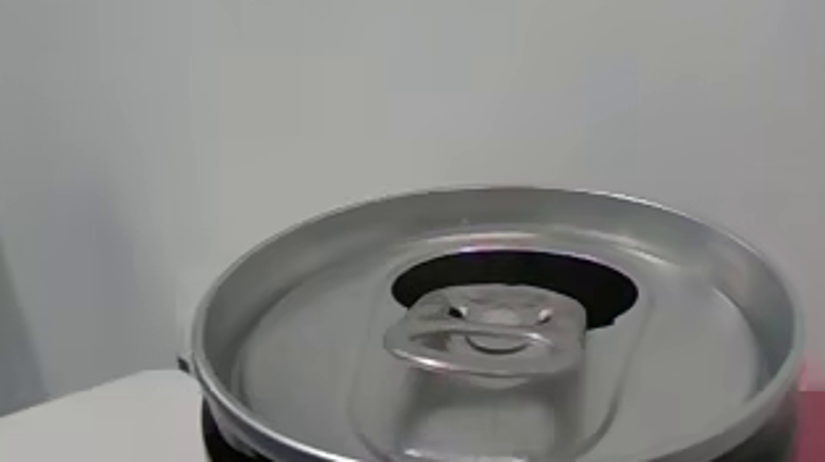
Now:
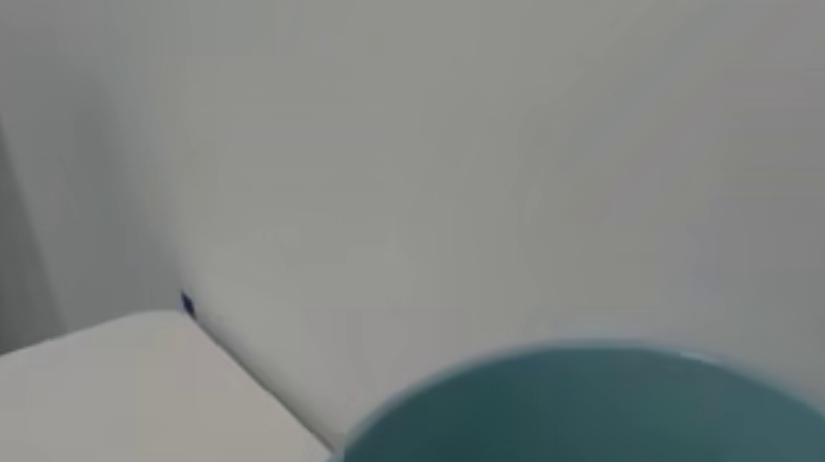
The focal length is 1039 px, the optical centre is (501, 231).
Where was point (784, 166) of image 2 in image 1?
[624, 141]
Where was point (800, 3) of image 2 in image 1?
[622, 30]
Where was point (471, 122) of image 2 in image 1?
[416, 152]
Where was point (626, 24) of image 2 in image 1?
[518, 61]
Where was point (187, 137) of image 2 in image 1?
[184, 213]
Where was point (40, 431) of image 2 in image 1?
out of view
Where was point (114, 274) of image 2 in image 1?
[110, 356]
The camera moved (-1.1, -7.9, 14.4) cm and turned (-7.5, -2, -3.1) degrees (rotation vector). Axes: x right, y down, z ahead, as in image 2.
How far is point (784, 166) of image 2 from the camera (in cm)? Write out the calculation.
Match in image 1: (624, 141)
Lens distortion: small
With the camera's turn undone = (624, 141) rotated by (7.5, 2, 3.1) degrees = (672, 9)
Shift in y = 9 - 166 = -157 px
Pixels from centre = 9 - 231 = -222 px
Depth = (focal length * move down - pixels from centre * move ahead) / shift = (1039 * (-7.9) - (-222) * 14.4) / (-157) = (-8208.1 - (-3196.8)) / (-157) = -5011.3 / (-157) = 31.9 cm
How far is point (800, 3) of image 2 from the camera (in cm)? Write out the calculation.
Match in image 1: (622, 30)
Lens distortion: small
With the camera's turn undone = (622, 30) rotated by (7.5, 2, 3.1) degrees = (679, -109)
Shift in x = 679 - 800 = -121 px
Pixels from centre = 679 - 501 = 178 px
Depth = (focal length * move right - pixels from centre * move ahead) / shift = (1039 * (-1.1) - 178 * 14.4) / (-121) = (-1142.9 - 2563.2) / (-121) = -3706.1 / (-121) = 30.6 cm
